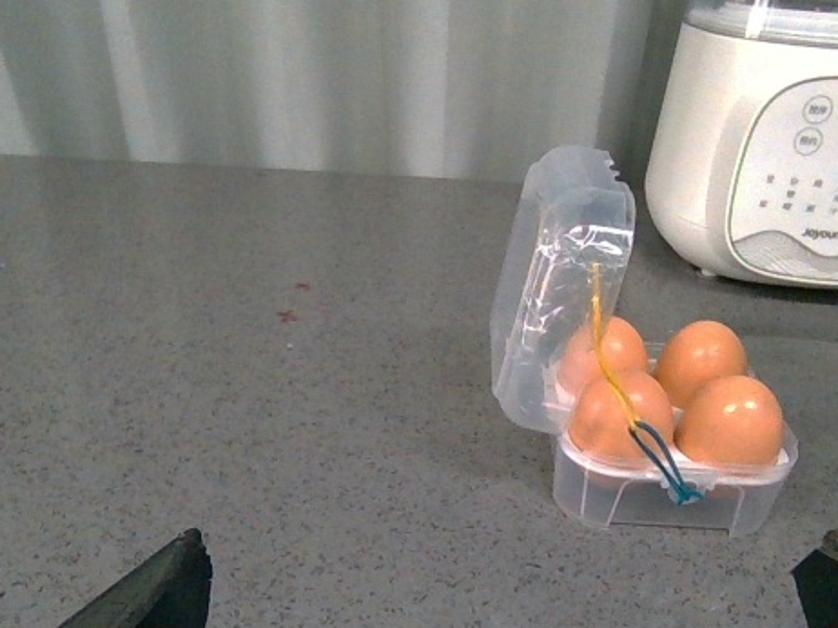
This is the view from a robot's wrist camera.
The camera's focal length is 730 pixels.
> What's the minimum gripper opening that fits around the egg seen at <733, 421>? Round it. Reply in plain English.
The breadth of the egg seen at <733, 421> is about 4 cm.
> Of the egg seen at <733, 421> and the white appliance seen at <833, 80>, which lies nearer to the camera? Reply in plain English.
Comparing how far the egg seen at <733, 421> and the white appliance seen at <833, 80> are from the camera, the nearer is the egg.
